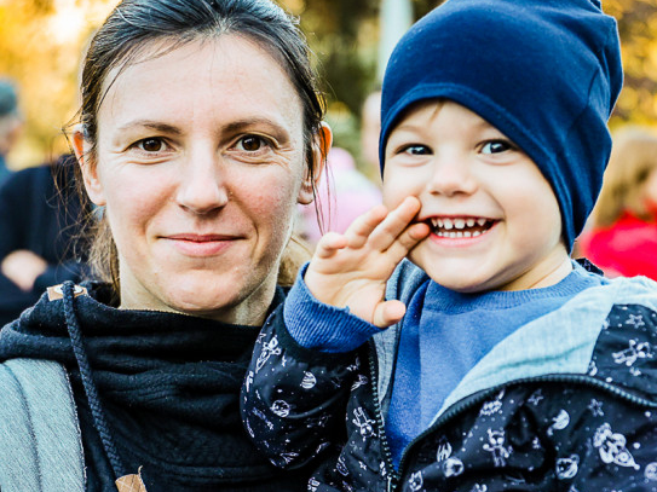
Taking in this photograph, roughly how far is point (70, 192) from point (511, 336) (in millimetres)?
1884

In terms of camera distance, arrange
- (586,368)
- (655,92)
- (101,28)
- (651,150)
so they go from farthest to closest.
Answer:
(655,92) → (651,150) → (101,28) → (586,368)

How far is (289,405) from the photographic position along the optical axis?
155 cm

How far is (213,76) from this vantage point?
165cm

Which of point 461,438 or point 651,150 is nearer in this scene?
point 461,438

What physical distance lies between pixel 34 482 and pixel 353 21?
949 centimetres

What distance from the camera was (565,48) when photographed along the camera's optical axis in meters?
1.58

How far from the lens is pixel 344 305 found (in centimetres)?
157

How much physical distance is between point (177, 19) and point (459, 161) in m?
0.52

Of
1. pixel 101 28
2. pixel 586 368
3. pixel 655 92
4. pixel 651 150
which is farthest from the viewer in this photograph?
pixel 655 92

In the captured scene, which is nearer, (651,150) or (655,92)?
(651,150)

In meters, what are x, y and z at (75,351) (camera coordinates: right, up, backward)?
(-0.40, -0.17, -1.60)

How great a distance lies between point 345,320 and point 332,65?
938cm

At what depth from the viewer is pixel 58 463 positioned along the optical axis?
4.84ft

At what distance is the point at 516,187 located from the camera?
1536mm

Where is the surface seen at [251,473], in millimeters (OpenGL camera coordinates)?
(-124, -364, -1612)

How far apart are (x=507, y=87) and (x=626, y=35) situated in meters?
8.55

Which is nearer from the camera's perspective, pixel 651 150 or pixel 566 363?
pixel 566 363

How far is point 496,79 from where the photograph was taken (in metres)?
1.53

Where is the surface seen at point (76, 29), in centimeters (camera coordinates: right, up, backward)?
(-266, 229, -1092)

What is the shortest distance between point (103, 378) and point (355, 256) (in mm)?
442

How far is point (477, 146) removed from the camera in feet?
5.13

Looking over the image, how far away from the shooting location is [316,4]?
10370mm
